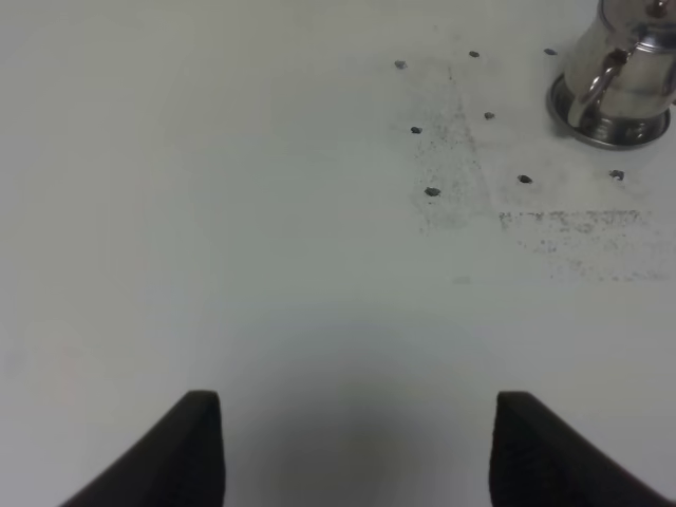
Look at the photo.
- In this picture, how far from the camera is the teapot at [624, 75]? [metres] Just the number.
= 0.437
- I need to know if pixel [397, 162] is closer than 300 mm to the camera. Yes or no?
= No
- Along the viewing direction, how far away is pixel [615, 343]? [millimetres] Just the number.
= 399
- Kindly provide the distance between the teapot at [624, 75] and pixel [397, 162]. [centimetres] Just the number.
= 16.4
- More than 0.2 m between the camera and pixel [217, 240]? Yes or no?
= Yes
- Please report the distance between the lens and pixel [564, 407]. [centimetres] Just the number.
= 37.5
